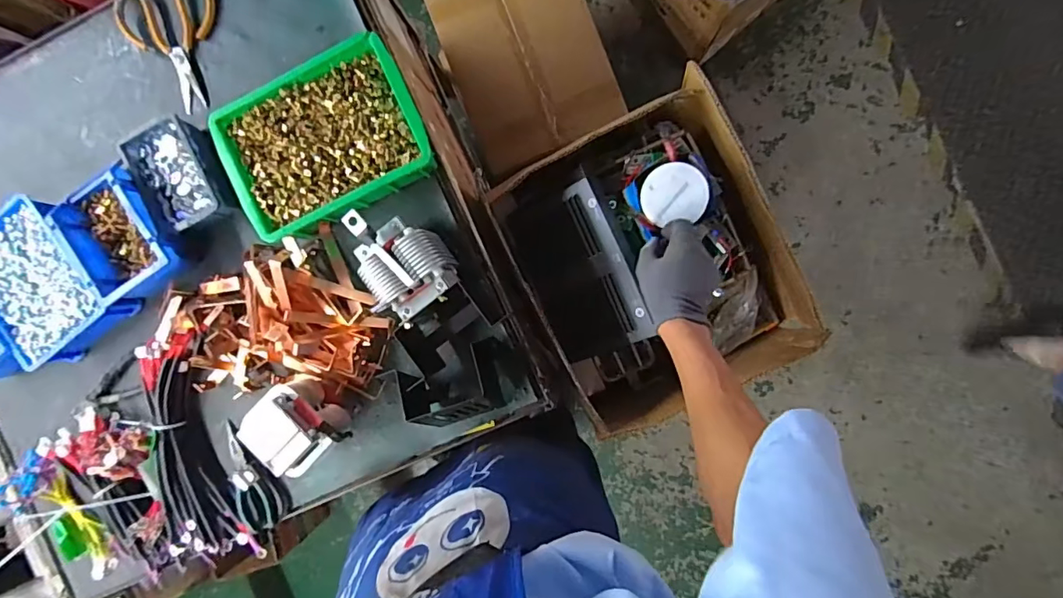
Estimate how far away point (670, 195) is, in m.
0.656
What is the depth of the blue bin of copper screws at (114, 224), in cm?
69.9
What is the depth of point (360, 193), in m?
0.636
